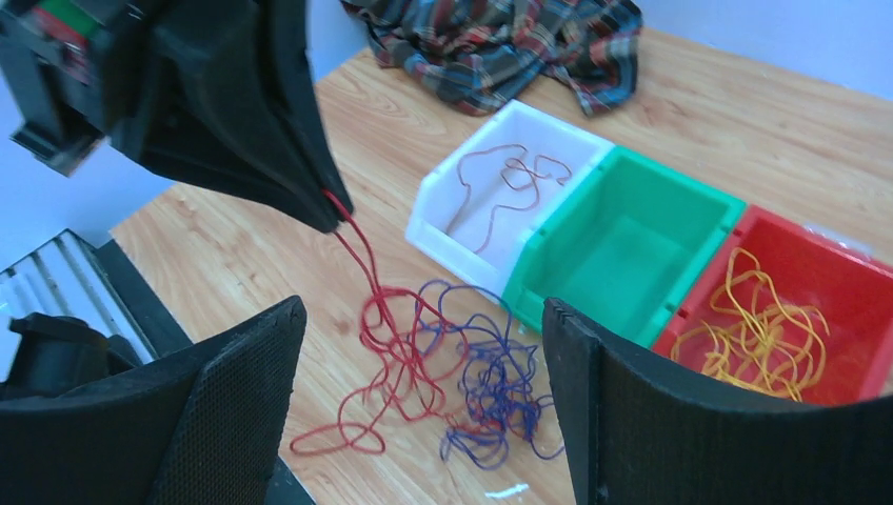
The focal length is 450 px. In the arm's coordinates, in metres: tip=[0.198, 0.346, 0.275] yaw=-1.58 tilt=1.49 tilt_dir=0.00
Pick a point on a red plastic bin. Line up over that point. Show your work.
Red plastic bin: at (826, 278)
Going straight down, the gripper lands at: (482, 463)
Error right in the image ≈ 0.280 m
Error up in the image ≈ 0.117 m
Image right, in the arm's axes = (cos(yaw), sin(yaw)) = (cos(-1.58), sin(-1.58)) = (-0.009, -1.000)
Image up, in the arm's axes = (-sin(yaw), cos(yaw)) = (1.000, -0.009)
Move = error right · image right + error up · image up = 0.280 · (-0.009, -1.000) + 0.117 · (1.000, -0.009) = (0.114, -0.281) m
New position = tip + move = (0.198, 0.346) + (0.114, -0.281) = (0.312, 0.065) m
Distance to move = √(0.114² + (-0.281)²) = 0.303 m
Lined up to begin with (within 0.02 m)? 0.303 ≥ 0.02, so no
